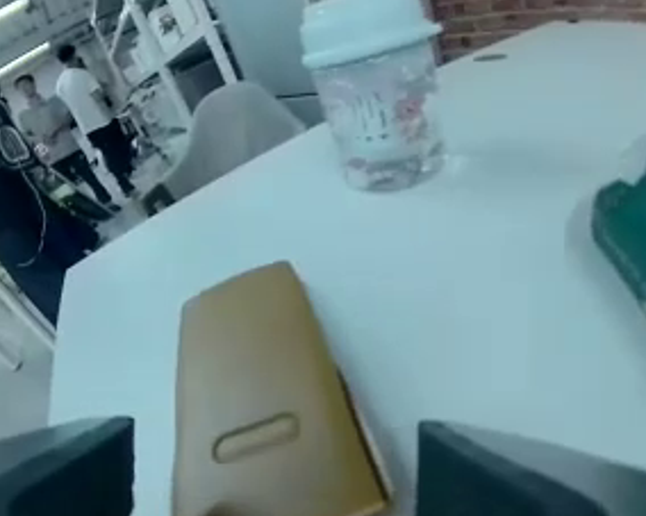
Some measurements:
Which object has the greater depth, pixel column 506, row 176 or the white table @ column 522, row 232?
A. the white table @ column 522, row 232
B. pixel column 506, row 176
B.
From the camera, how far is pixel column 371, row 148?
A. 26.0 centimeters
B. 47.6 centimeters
A.
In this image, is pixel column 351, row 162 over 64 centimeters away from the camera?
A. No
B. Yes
A.
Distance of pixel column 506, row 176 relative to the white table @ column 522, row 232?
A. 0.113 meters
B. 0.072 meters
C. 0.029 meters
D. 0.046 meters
B.
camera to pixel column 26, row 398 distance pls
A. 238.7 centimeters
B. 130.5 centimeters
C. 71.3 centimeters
B.
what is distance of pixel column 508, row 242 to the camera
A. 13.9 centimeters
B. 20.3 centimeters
B.
